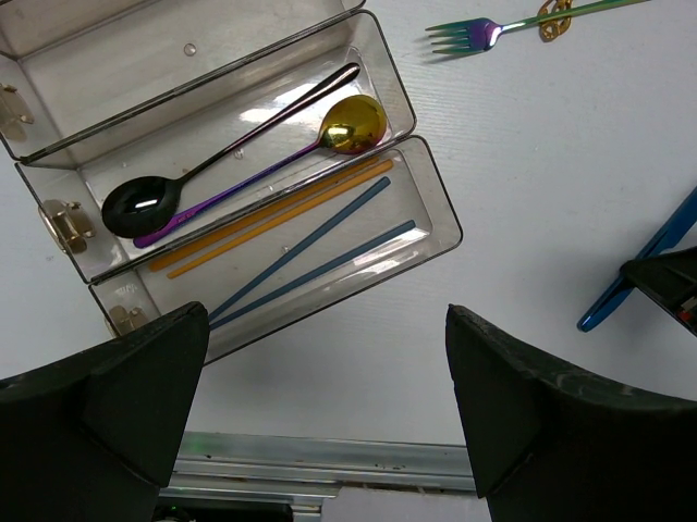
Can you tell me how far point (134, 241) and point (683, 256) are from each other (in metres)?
0.403

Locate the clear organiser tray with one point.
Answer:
[438, 212]

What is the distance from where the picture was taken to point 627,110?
335 millimetres

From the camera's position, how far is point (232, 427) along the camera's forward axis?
35.1 cm

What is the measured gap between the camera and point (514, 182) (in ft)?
1.105

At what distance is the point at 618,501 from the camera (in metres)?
0.060

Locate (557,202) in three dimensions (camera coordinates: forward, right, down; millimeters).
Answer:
(343, 175, -50)

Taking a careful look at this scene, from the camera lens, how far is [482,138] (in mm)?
329

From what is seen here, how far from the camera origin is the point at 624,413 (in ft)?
0.178

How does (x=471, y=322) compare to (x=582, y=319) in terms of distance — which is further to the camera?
(x=582, y=319)

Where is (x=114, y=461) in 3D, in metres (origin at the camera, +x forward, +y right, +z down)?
(0.090, -0.048, 0.042)

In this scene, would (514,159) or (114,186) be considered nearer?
(114,186)

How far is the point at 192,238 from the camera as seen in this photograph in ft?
0.984

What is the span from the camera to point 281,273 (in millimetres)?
332

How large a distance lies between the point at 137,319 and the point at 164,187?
0.094 meters

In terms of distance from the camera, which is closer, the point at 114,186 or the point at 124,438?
the point at 124,438

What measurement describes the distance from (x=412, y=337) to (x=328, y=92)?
0.201 meters

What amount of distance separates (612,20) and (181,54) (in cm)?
32.3
